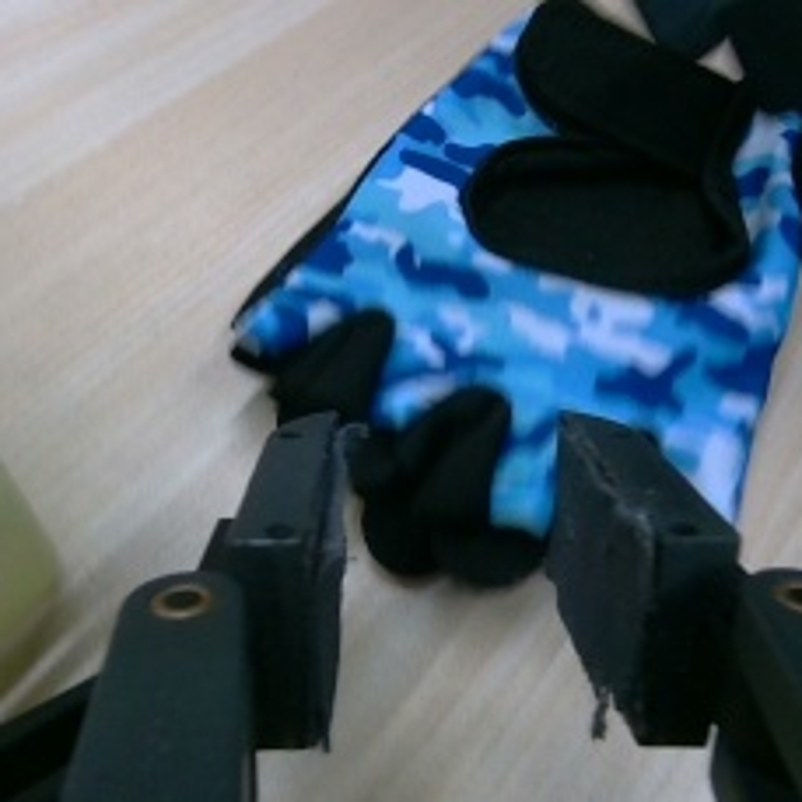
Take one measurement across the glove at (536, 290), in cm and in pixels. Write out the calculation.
Real size ≈ 8.9 cm
Opposite edges: (383, 152), (740, 473)
Apparent size = √((740 - 383)² + (473 - 152)²) = 480 px
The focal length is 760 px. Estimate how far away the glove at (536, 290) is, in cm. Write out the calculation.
Distance from the camera = focal length · real size / apparent size = 760 · 8.9 / 480 = 14.1 cm
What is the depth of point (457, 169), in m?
0.149
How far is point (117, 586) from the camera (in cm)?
12.7
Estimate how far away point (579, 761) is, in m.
0.120
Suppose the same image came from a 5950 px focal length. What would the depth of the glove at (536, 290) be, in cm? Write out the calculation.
Distance from the camera = focal length · real size / apparent size = 5950 · 8.9 / 480 = 110.3 cm
